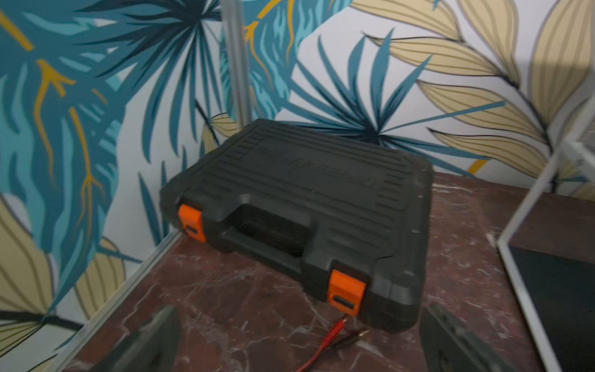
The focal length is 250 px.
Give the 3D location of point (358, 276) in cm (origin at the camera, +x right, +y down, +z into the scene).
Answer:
(6.4, 8.8, 26.8)

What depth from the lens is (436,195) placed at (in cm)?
47.1

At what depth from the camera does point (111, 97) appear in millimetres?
312

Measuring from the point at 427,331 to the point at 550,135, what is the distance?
56.5cm

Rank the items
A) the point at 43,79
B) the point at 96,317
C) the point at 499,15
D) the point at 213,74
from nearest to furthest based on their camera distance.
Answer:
the point at 43,79 → the point at 96,317 → the point at 499,15 → the point at 213,74

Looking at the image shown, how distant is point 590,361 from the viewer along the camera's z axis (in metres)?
0.264

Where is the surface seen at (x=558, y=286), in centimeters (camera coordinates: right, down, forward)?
(33.6, 12.0, 32.7)

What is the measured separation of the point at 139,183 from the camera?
381 mm

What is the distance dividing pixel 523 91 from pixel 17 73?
68.1 centimetres

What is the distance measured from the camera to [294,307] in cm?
31.6

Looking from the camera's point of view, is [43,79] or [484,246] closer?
[43,79]

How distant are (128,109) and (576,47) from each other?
26.41 inches

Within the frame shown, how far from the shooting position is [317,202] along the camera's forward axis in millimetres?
341

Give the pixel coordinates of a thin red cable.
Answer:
(305, 366)

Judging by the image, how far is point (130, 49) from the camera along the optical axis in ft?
1.054

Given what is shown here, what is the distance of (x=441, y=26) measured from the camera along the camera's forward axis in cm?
40.9

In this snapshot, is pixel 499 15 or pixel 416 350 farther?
pixel 499 15

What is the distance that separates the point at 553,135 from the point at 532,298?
30.7cm
